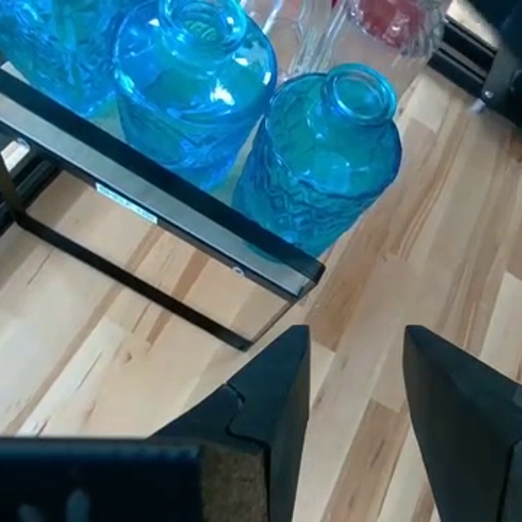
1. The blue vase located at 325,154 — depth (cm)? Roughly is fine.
18 cm.
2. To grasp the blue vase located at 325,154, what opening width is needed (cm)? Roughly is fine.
6 cm.
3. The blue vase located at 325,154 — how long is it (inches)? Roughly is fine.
3 in.
